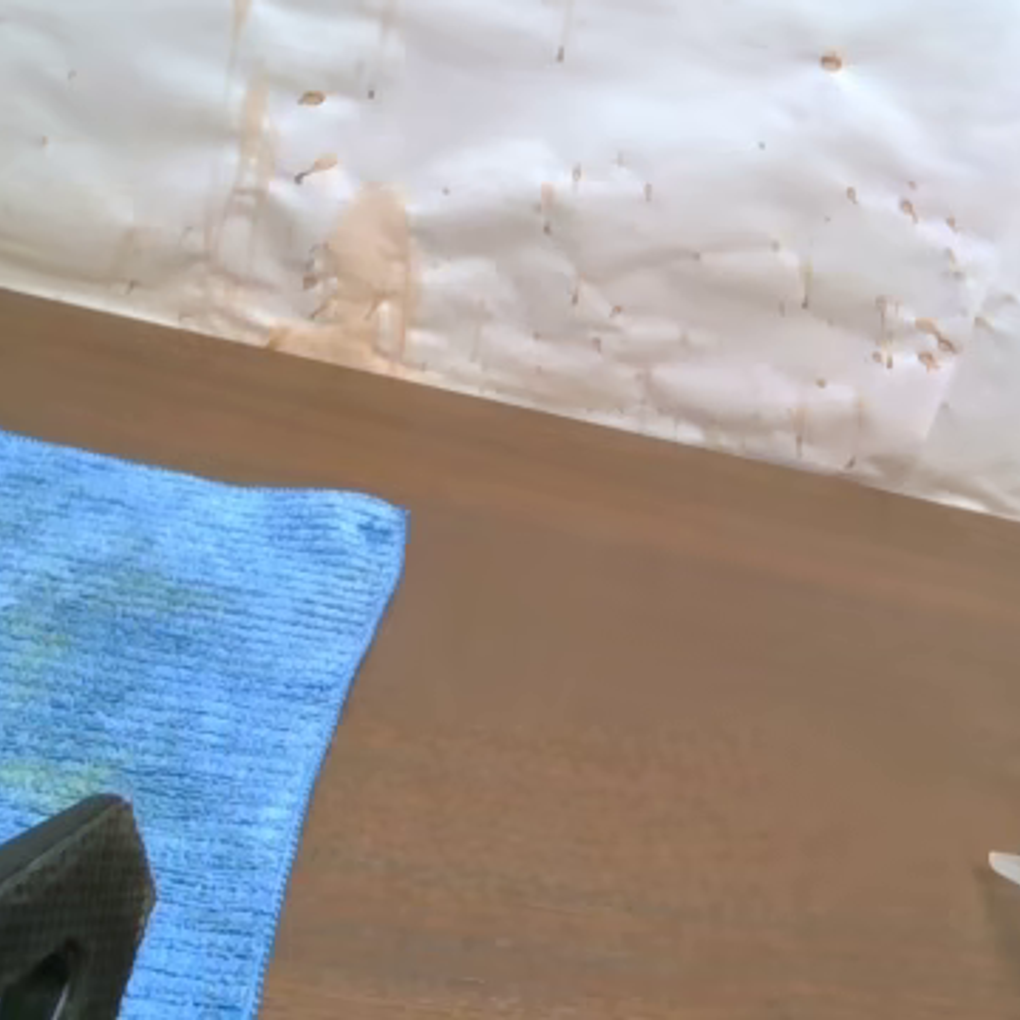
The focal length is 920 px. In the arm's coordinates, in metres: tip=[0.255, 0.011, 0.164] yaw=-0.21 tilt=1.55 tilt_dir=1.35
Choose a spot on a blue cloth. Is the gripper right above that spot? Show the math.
Blue cloth: pixel (9, 624)
Spot straight below the gripper: below the image
Gap right in the image ≈ -0.178 m
Gap up in the image ≈ 0.189 m
Image right, in the arm's axes = (cos(yaw), sin(yaw)) = (cos(-0.21), sin(-0.21)) = (0.978, -0.208)
Image up, in the arm's axes = (-sin(yaw), cos(yaw)) = (0.208, 0.978)
Move = gap right × image right + gap up × image up = -0.178 × (0.978, -0.208) + 0.189 × (0.208, 0.978) = (-0.135, 0.222) m
Goal = tip + move = (0.255, 0.011) + (-0.135, 0.222) = (0.120, 0.233) m
Distance to move = √((-0.135)² + 0.222²) = 0.260 m
Lined up (within 0.02 m)? 0.260 ≥ 0.02, so no
